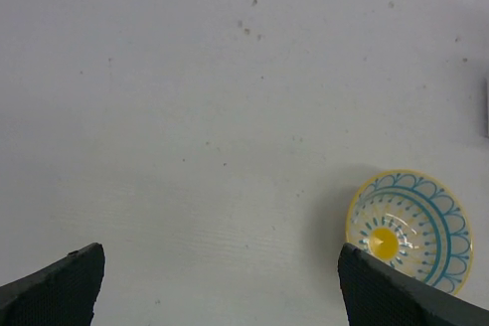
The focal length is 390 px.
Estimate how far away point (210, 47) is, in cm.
39.5
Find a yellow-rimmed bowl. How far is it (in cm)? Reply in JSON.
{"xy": [405, 218], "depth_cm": 38.0}
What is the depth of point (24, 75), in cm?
35.6
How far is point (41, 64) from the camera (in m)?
0.361
